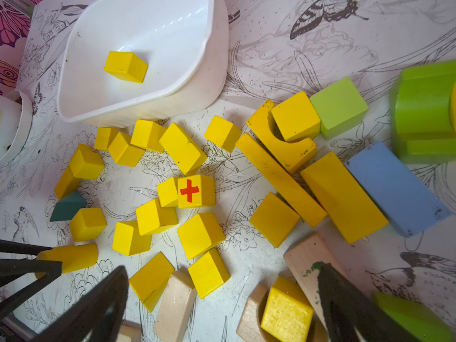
A speaker who always confuses left and right asks for 'the right one' of the blue block seen at (412, 207) and the red cross in this picture. Which do they actually want, the blue block seen at (412, 207) or the red cross? Answer: The red cross
If the red cross were nudged slightly to the left in the image, would the gap between it and the yellow block seen at (355, 214) in the photo shrink? Answer: No
Would turning the camera right swing it away from or toward the yellow cube seen at (125, 65)? Answer: Away from
Explaining to a person looking back at the camera: is the yellow cube seen at (125, 65) on their right or left relative to the yellow block seen at (355, 214)? Answer: Right
If a radar at the camera scanned the scene, which of the blue block seen at (412, 207) or the red cross would give the longer echo delay? Answer: The red cross
